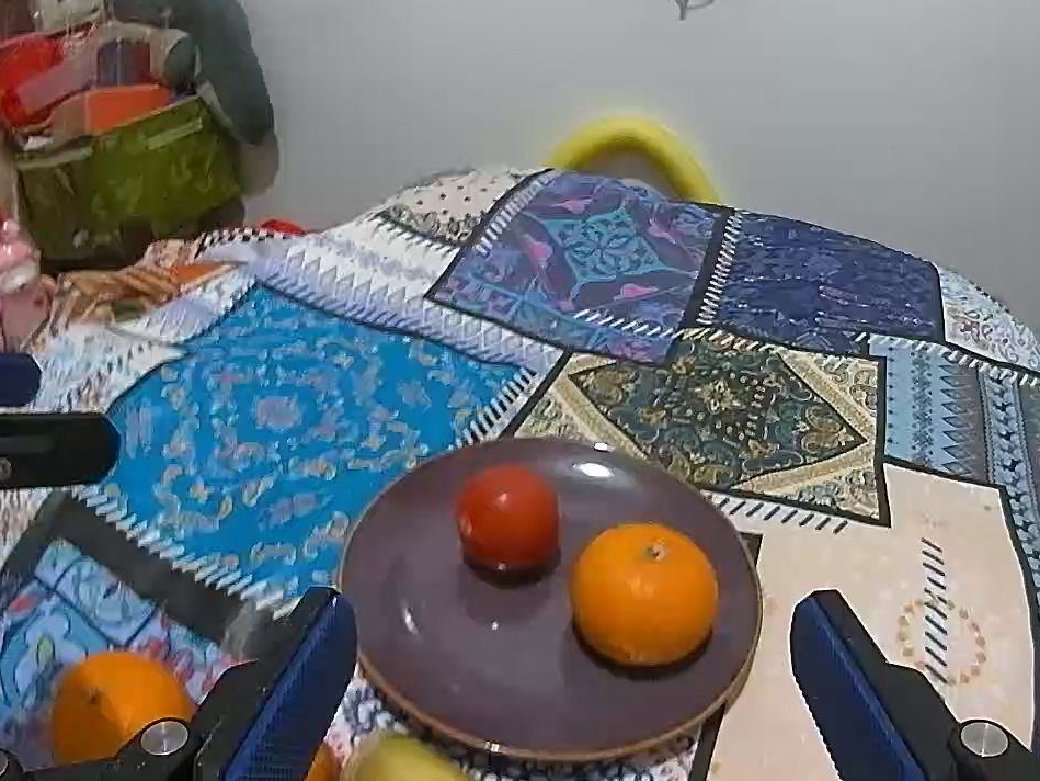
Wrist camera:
**Looking at this image, is the red tomato seen at 509,519 narrow enough for a gripper whose fingers open to 10 cm? (yes/no)**
yes

**With the brown plate seen at 481,670 as the reference, is the red tomato seen at 509,519 down or up on screen?**
up

**Please say whether the brown plate seen at 481,670 appears left or right of the orange seen at 646,596 in the photo.**
left

**In the wrist camera's frame, what's the left/right, up/down and forward/back translation from the orange seen at 646,596 to the red tomato seen at 509,519?**
left by 5.8 cm; up by 2.7 cm; forward by 3.5 cm

**Looking at the gripper camera image, is the orange seen at 646,596 wider than 8 cm? (yes/no)**
no

